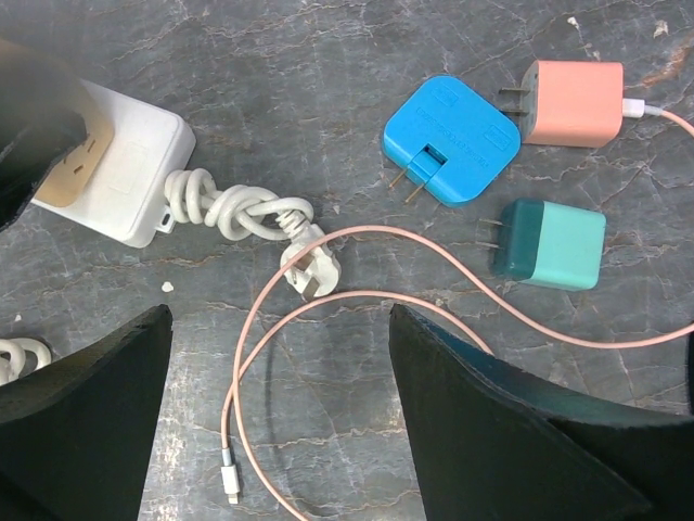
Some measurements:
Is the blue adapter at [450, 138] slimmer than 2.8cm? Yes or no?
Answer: no
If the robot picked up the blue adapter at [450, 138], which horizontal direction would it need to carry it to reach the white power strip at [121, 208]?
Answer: left
